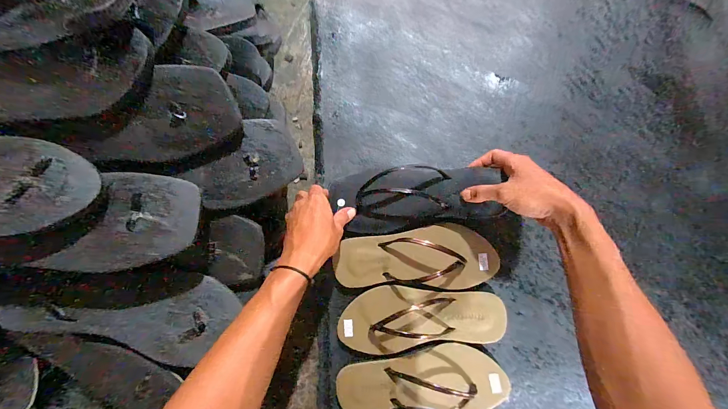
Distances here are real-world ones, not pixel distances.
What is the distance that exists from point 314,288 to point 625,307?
370 millimetres

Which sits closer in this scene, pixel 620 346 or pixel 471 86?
pixel 620 346

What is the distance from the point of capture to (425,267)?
0.44 m

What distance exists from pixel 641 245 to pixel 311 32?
62.1 centimetres

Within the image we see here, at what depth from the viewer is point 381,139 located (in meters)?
0.51

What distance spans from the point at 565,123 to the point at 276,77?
1.560 feet

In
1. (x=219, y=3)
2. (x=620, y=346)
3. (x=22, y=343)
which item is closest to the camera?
(x=620, y=346)

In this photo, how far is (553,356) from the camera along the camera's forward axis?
1.443ft

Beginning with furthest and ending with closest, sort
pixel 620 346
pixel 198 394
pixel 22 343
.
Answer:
pixel 22 343
pixel 620 346
pixel 198 394

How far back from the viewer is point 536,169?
383 mm

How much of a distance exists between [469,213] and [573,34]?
13.95 inches

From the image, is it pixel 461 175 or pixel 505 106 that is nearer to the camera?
pixel 461 175

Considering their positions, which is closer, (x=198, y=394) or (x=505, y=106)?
(x=198, y=394)

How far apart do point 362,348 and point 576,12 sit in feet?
2.10

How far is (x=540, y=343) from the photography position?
0.45m

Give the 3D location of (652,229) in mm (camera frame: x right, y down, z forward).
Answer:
(413, 36, 442)

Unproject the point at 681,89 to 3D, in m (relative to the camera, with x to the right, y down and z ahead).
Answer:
(0.481, -0.174, 0.466)

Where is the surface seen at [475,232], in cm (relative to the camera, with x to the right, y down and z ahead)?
(16.1, 4.0, 44.6)

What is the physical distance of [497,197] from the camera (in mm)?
379

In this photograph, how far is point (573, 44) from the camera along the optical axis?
0.50 meters

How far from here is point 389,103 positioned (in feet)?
1.69

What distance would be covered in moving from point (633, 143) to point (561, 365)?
34.2cm

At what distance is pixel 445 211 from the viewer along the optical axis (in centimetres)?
44.7
